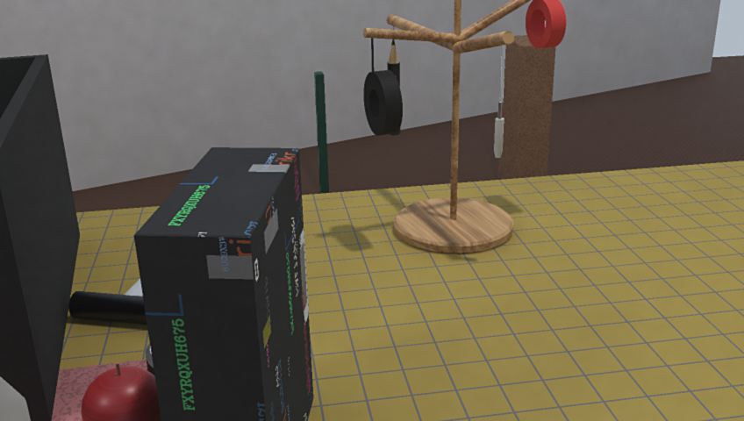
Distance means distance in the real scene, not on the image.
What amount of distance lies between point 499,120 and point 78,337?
0.461m

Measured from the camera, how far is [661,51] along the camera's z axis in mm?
4831

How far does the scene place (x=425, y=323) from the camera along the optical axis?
756mm

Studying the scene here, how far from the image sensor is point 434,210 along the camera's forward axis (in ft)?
3.199

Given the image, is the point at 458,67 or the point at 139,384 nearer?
the point at 139,384

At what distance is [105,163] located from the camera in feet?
11.059

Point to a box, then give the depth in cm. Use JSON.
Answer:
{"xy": [230, 290], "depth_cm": 43.9}

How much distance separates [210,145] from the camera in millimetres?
3578

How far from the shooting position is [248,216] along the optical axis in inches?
17.75

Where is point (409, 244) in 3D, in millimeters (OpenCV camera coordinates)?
(43, 39, 915)

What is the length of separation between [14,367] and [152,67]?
2905 millimetres

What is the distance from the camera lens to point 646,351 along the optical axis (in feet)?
2.308

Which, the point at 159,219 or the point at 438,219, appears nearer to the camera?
the point at 159,219

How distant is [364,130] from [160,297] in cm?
354.5

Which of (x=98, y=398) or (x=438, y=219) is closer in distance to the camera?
(x=98, y=398)

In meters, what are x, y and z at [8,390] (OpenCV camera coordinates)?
(-0.220, 0.109, 0.478)

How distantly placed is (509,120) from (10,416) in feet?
8.978

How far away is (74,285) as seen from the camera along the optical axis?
0.842 m
